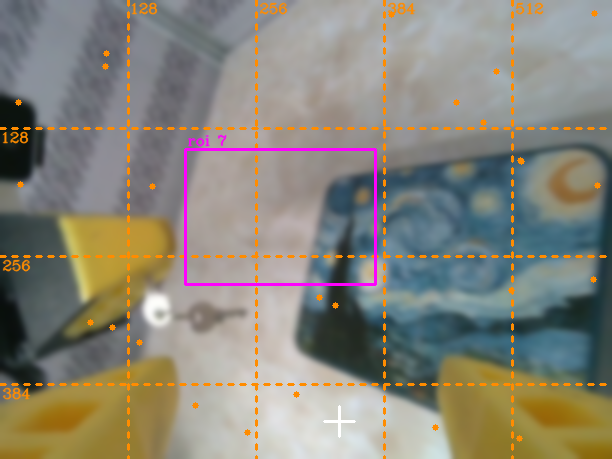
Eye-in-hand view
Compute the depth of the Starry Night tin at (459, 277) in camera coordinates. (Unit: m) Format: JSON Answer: {"result_m": 0.185}
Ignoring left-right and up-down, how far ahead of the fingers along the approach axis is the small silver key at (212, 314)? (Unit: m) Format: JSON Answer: {"result_m": 0.077}
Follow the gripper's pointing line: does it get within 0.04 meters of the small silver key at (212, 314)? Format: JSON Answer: {"result": false}
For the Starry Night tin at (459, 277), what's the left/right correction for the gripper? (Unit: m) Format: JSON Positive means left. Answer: {"left_m": -0.075}
